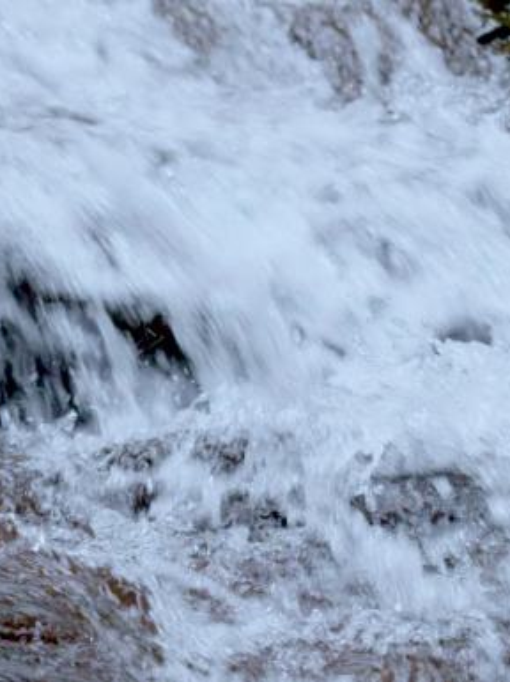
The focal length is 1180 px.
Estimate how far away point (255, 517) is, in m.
3.473
